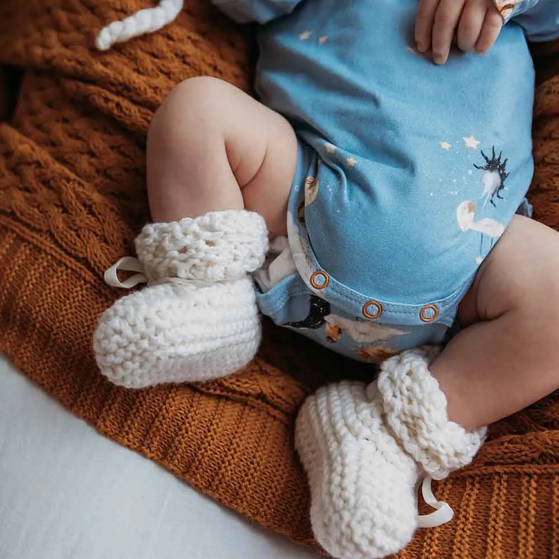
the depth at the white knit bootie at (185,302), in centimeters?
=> Looks like 50.3cm.
